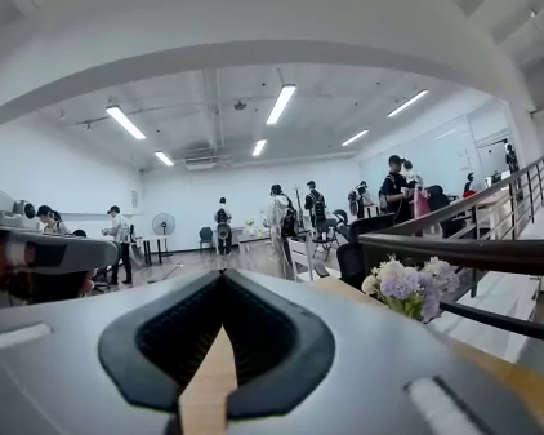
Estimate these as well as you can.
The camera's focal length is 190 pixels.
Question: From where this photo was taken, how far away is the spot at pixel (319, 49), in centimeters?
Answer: Depth: 97.6 cm.

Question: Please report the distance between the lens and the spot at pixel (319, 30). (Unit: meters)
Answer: Close to 0.900 m.

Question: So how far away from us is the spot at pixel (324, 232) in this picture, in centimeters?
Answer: The depth is 438.9 cm.

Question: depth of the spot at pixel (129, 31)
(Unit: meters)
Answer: Roughly 0.612 m from the viewpoint.

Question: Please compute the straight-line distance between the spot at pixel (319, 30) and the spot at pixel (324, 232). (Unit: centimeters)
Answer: approx 387.4 cm

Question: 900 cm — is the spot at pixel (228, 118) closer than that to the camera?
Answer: Yep

